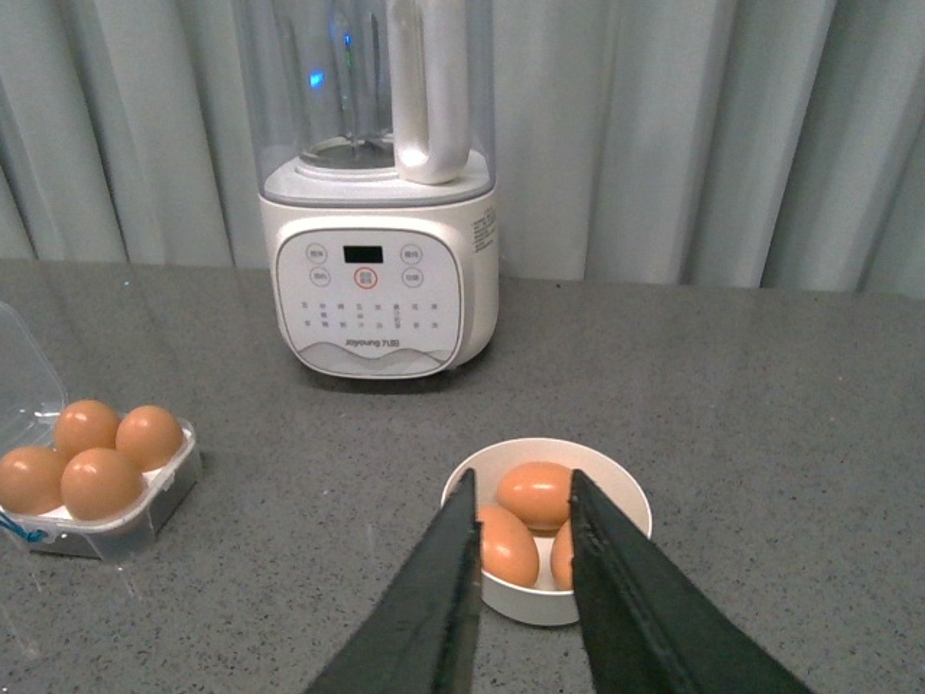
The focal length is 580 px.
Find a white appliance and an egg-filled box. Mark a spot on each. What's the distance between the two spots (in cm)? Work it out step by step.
White appliance: at (399, 237), depth: about 42.7 cm
Egg-filled box: at (33, 398), depth: about 41.0 cm
Offset across the image: about 28.7 cm
Depth offset = 42.7 - 41.0 = 1.7 cm
Total distance = sqrt(offset across the image^2 + depth offset^2) = sqrt(28.7^2 + 1.7^2) = 28.8 cm
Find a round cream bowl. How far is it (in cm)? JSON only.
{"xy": [544, 606], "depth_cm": 29.4}
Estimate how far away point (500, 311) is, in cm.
64.9
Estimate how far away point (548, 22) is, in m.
0.59
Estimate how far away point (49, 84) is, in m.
0.66
